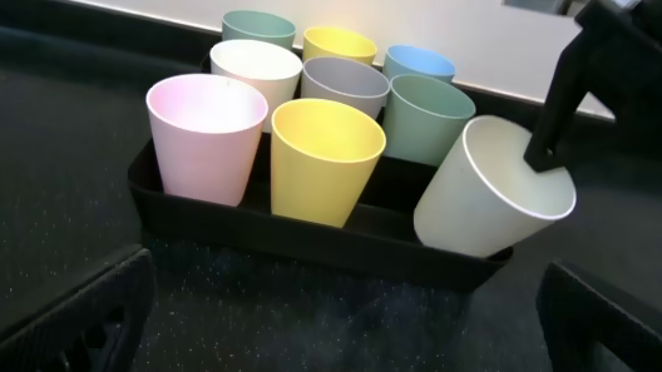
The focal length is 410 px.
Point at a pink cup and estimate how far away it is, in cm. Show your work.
Position in the image: (207, 133)
Edges: (150, 126), (257, 147)
Size in the image = √((257 - 150)² + (147 - 126)²) = 109 px
Real size ≈ 6.6 cm
Distance from the camera = focal length · real size / size in the image = 410 · 6.6 / 109 = 24.8 cm
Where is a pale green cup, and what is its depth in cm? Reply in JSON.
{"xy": [429, 115], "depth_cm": 32.9}
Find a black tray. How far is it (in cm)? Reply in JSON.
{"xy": [310, 238], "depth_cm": 26.5}
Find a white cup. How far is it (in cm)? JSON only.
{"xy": [255, 65], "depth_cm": 35.2}
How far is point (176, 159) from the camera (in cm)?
25.1
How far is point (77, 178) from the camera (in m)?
0.307
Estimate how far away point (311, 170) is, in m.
0.245
